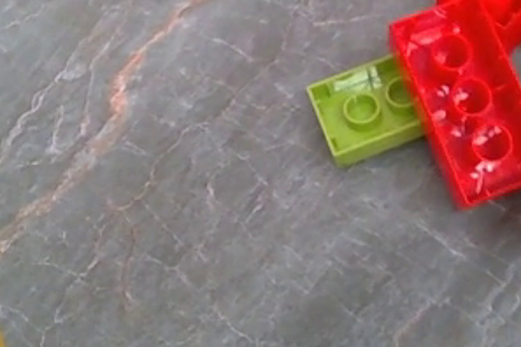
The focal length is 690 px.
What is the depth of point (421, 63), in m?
0.227
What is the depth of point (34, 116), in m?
0.282
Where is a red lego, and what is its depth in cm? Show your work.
Position in the image: (485, 134)
Opposite edges: (430, 9), (509, 189)
Size in the image = sqrt((509 - 430)**2 + (189 - 9)**2) = 197 px
Actual size ~ 6.3 cm
Depth = focal length * actual size / size in the image = 690 * 6.3 / 197 = 22.1 cm
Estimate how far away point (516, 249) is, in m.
0.220
